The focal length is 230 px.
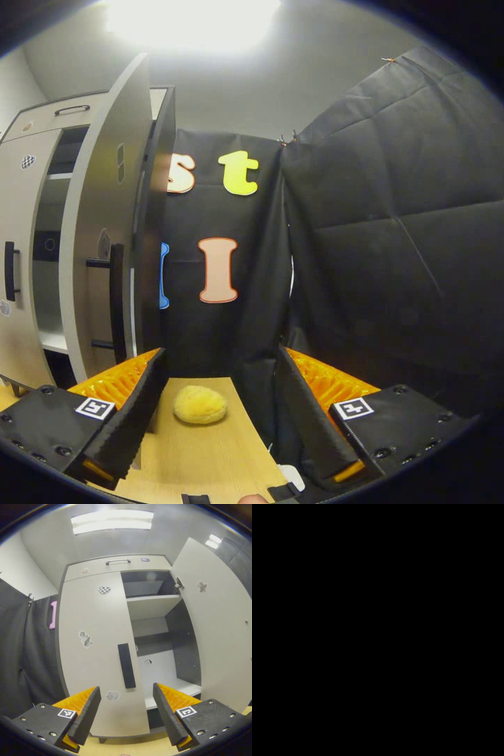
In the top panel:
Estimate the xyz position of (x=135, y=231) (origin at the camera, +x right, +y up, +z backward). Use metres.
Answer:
(-0.196, 0.040, -0.347)

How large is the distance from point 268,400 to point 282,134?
60.98 inches

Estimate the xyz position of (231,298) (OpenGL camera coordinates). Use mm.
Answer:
(-81, -215, -893)

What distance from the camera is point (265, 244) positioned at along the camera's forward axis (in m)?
0.969

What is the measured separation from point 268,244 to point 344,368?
631 millimetres

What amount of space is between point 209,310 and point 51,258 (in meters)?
0.631

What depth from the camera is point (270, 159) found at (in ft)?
3.348

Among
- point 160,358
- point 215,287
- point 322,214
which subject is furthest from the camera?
point 215,287

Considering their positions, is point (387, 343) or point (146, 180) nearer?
point (146, 180)

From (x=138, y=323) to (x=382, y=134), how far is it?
29.13 inches

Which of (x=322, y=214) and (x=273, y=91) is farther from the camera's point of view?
(x=273, y=91)

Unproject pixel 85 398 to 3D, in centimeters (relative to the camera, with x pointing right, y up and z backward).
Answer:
(-6.6, -7.0, -5.5)

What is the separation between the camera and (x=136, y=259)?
1.117 ft

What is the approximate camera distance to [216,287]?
87.3 cm

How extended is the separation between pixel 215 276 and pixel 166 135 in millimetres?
607

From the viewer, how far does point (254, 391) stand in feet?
2.817

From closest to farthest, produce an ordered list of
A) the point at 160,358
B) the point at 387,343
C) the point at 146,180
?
the point at 160,358
the point at 146,180
the point at 387,343

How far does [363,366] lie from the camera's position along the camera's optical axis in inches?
19.52

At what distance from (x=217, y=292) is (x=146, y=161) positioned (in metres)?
0.646

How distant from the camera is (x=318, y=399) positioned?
3.19 inches

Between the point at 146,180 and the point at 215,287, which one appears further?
the point at 215,287

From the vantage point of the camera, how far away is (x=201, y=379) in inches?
29.93

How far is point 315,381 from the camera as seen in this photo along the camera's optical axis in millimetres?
99
